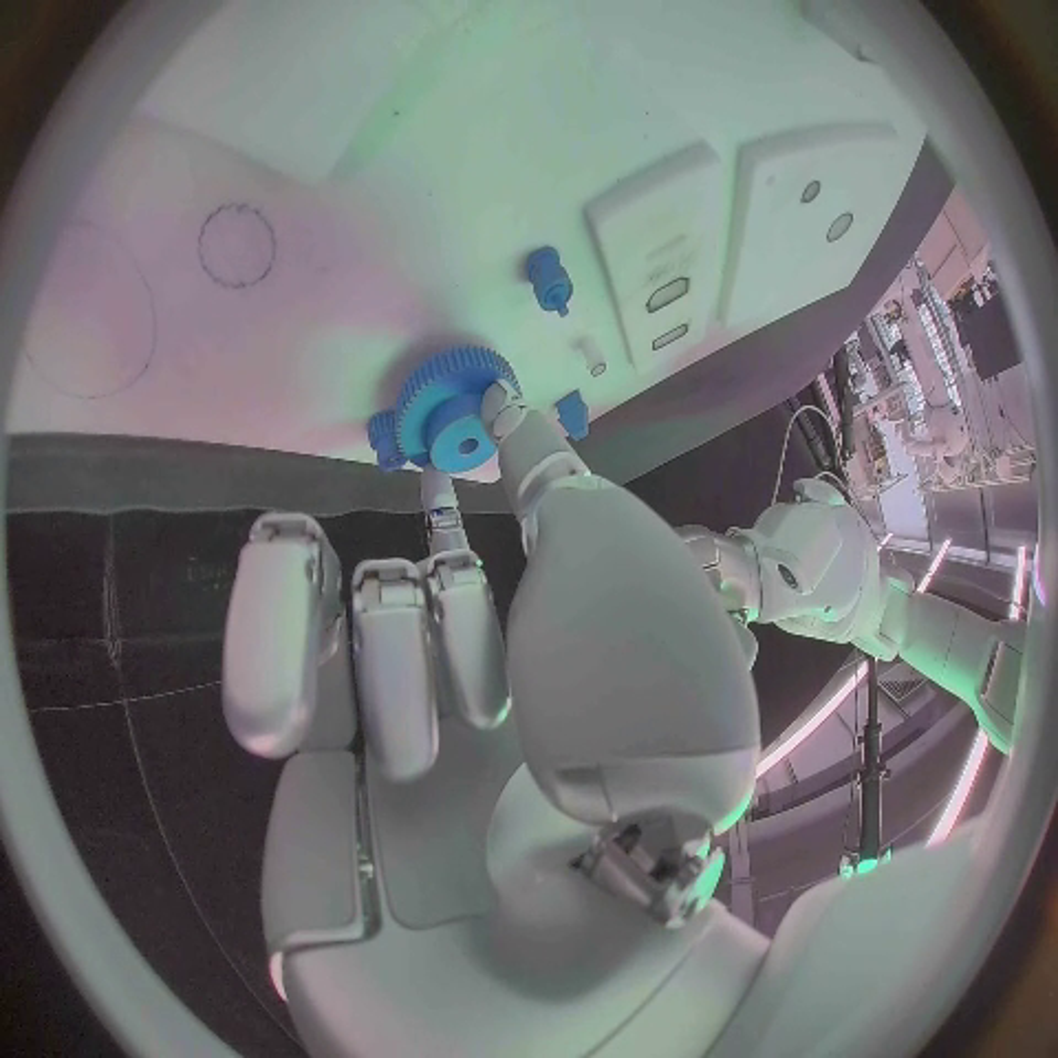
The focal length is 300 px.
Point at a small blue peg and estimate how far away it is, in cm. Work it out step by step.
Location: (547, 274)
Endpoints: (537, 250), (564, 315)
Size in pixels = √((564 - 537)² + (315 - 250)²) = 70 px
Actual size ≈ 2.3 cm
Distance from the camera = focal length × actual size / size in pixels = 300 × 2.3 / 70 = 9.9 cm
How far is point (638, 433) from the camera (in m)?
0.33
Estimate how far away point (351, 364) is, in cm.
10.4
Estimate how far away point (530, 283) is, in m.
0.10
